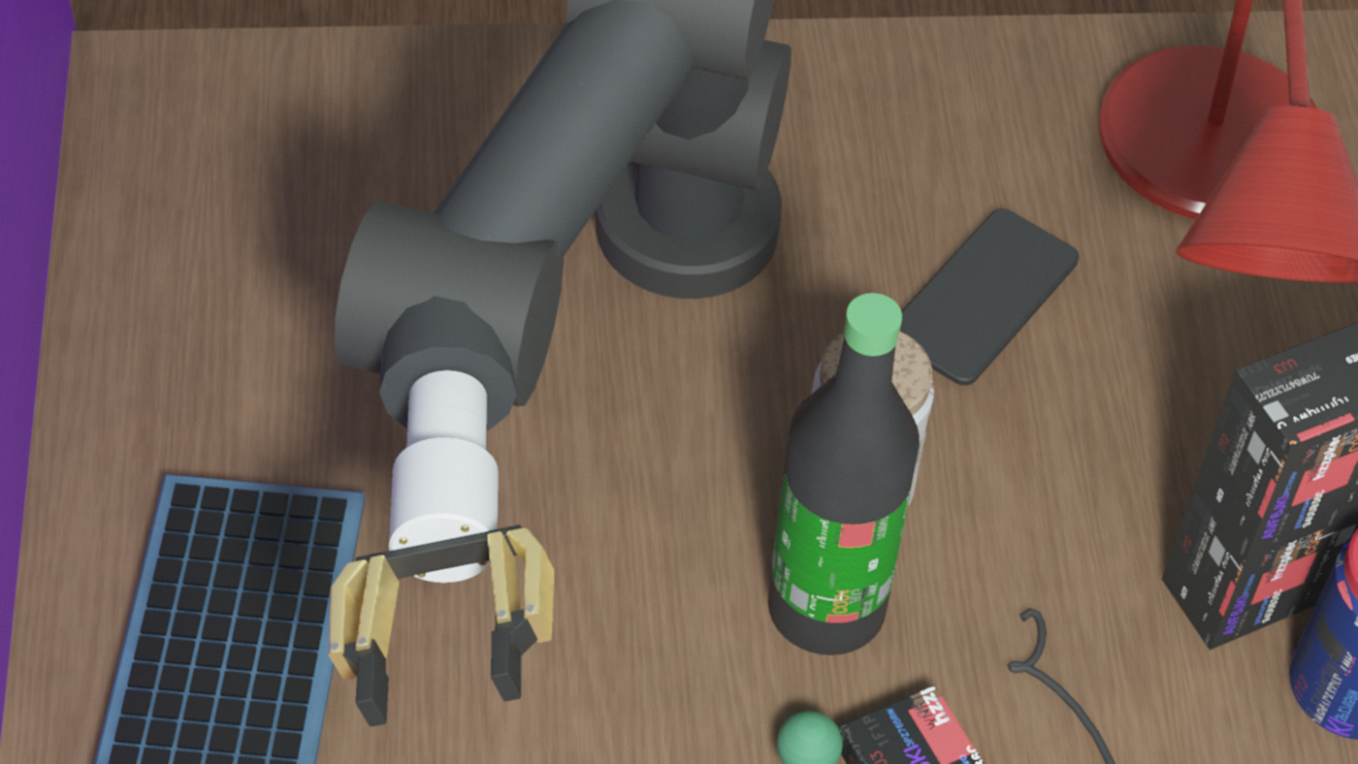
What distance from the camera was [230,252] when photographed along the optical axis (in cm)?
183.0

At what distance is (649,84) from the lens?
59.53 inches

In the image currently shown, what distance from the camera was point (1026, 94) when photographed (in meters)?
1.948

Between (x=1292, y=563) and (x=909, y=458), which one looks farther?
(x=1292, y=563)

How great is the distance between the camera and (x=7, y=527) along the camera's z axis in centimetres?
163.9

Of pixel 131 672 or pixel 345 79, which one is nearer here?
pixel 131 672

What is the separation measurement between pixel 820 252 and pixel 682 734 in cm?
39.6

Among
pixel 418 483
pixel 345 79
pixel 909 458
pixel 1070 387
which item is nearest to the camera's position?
pixel 418 483

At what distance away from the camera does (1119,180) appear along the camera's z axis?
1.902 meters

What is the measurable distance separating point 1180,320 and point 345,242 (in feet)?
1.909

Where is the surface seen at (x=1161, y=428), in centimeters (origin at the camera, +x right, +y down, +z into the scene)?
(32.4, 3.1, 177.3)

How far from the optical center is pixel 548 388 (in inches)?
69.76

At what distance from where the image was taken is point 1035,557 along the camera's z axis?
1708 millimetres

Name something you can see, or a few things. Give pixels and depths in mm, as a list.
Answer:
- phone (986, 294): 1824 mm
- ball (809, 740): 1579 mm

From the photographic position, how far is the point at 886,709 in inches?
63.18

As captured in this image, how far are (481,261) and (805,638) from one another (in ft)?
1.127

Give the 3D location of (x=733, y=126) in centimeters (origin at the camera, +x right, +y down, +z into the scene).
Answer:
(3.5, -16.5, 170.0)

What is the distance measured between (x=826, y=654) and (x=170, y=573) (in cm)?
41.5
